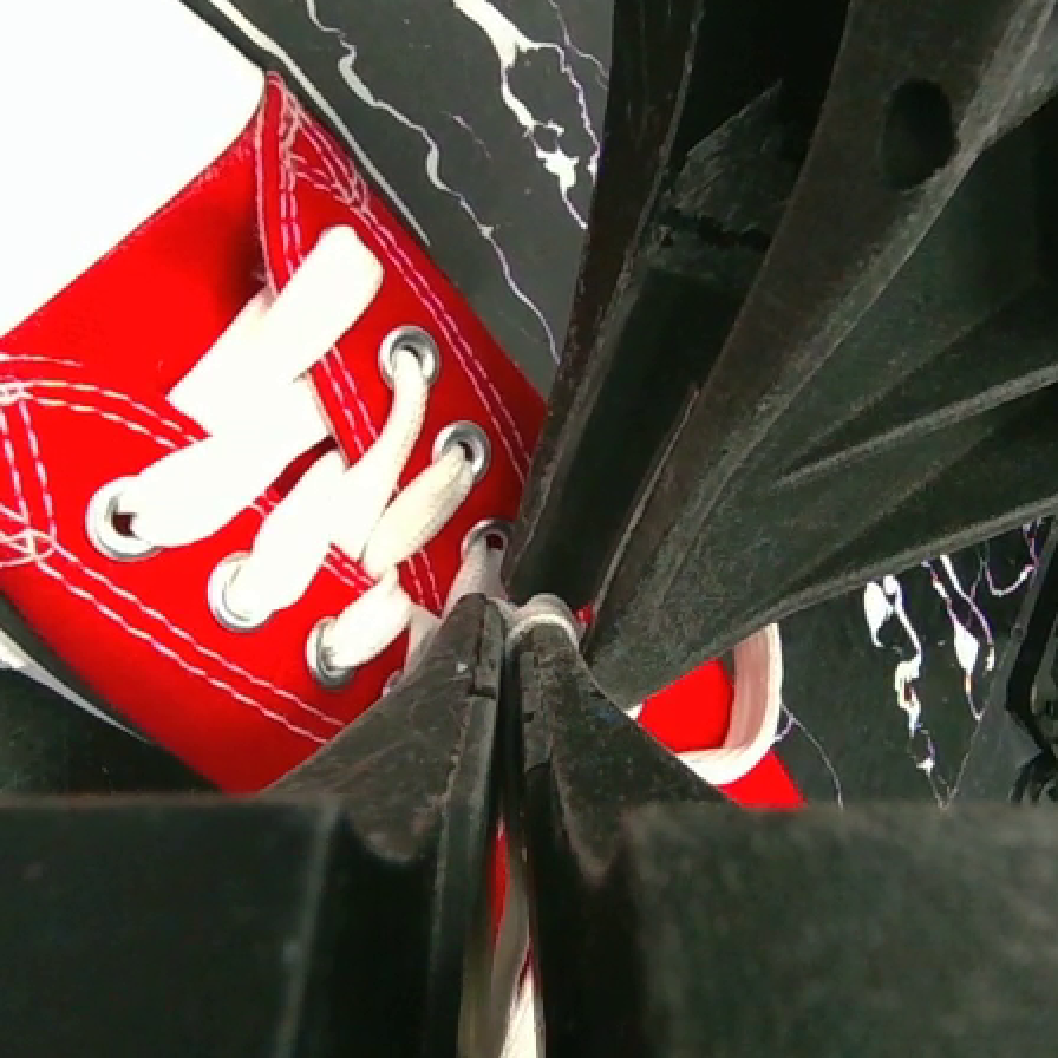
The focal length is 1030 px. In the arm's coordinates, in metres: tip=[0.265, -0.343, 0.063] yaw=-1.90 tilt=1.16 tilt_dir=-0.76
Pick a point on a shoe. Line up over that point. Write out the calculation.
Shoe: at (102, 364)
Spot straight below the gripper: (508, 627)
Gap right in the image ≈ -0.059 m
Gap up in the image ≈ 0.030 m
Image right, in the arm's axes = (cos(yaw), sin(yaw)) = (cos(-1.90), sin(-1.90)) = (-0.323, -0.946)
Image up, in the arm's axes = (-sin(yaw), cos(yaw)) = (0.946, -0.323)
Move = gap right * image right + gap up * image up = -0.059 * (-0.323, -0.946) + 0.030 * (0.946, -0.323) = (0.047, 0.046) m
New position = tip + move = (0.265, -0.343) + (0.047, 0.046) = (0.312, -0.297) m
Length of the move = sqrt(0.047^2 + 0.046^2) = 0.066 m
Lined up before the move (within 0.02 m)? 0.066 >= 0.02, so no
